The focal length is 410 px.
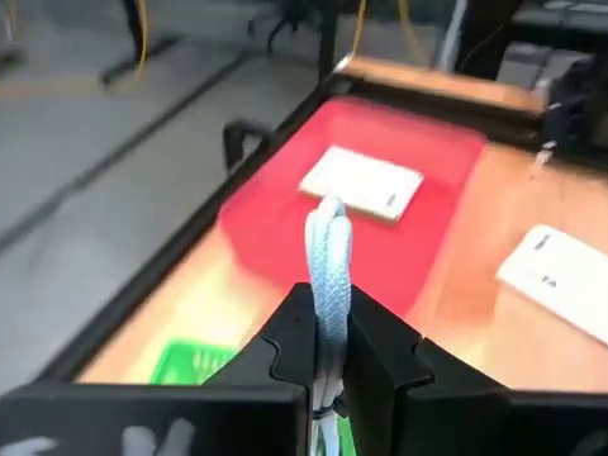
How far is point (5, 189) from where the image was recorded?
1.775 m

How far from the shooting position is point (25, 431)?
0.035m

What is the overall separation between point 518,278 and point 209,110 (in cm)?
215.6

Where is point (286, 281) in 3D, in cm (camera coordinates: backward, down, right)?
(-37.3, 4.9, -1.6)

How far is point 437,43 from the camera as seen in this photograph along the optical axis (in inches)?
33.46

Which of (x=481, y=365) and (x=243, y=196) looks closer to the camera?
(x=481, y=365)

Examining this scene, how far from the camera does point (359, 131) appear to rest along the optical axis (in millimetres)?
523

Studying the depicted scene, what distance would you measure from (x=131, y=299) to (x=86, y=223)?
149.1cm

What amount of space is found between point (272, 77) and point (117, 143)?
1.073 m

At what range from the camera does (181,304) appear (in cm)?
37.1

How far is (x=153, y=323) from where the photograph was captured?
0.354 meters

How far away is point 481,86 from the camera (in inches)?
26.24

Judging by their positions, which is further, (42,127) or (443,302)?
(42,127)

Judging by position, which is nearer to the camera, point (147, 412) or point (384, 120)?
point (147, 412)

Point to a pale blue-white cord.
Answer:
(328, 272)

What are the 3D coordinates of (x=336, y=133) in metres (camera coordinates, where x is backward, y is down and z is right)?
(-0.531, -0.121, 0.040)

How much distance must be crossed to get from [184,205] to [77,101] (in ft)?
3.970

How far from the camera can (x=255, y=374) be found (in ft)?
0.197
